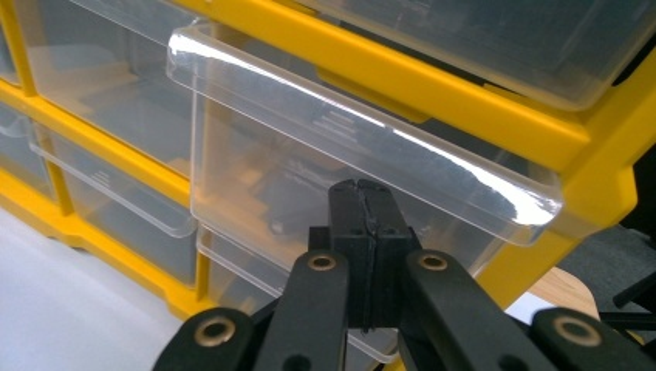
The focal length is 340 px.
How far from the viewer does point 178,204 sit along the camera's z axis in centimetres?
17.3

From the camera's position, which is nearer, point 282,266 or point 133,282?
point 282,266

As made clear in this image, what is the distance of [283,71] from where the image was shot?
0.353 feet

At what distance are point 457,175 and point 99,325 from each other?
0.25 metres

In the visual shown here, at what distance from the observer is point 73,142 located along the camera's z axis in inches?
7.39

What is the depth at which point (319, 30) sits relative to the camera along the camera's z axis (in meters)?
0.10

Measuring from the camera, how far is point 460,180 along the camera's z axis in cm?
7.5

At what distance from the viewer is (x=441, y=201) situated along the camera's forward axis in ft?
0.26

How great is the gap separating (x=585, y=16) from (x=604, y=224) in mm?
52

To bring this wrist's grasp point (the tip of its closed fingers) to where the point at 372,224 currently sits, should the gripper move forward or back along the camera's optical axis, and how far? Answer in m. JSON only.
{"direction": "back", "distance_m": 0.029}

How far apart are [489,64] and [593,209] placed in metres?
0.05

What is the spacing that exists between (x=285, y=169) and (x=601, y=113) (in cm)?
9.3

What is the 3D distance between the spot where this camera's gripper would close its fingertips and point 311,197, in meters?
0.02

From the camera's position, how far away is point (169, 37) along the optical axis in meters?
0.12

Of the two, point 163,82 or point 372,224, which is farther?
point 163,82

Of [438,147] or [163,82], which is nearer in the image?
[438,147]

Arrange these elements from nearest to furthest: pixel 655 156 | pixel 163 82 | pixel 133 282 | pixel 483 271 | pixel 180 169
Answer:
pixel 483 271 → pixel 163 82 → pixel 180 169 → pixel 133 282 → pixel 655 156

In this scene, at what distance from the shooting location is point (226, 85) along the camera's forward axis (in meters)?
0.11

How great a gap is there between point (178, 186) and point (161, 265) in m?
0.09

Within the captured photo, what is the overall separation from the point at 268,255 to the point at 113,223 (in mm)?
134

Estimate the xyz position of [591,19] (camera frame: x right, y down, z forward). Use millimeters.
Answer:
(62, -39, 79)

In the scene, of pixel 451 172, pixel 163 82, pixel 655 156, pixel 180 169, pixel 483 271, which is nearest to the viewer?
pixel 451 172

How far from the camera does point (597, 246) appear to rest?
1.47m

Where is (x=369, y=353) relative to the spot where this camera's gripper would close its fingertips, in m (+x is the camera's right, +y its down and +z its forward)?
(0.010, 0.070, 0.039)

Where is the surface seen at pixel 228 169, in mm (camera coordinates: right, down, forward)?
(-44, -7, 148)

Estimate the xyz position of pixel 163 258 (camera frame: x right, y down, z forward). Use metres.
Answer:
(-0.108, 0.048, 0.220)

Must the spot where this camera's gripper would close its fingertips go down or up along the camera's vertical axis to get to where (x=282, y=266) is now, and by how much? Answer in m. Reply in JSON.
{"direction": "down", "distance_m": 0.032}
